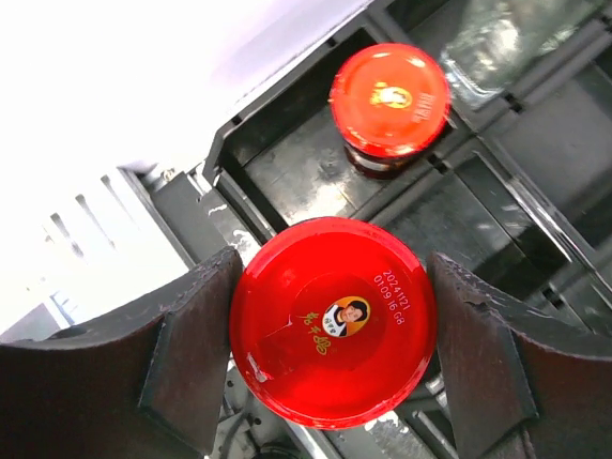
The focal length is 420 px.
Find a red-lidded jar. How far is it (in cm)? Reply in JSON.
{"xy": [333, 315], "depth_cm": 12.5}
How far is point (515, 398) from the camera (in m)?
0.076
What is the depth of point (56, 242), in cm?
38.5
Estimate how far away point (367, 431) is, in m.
0.362
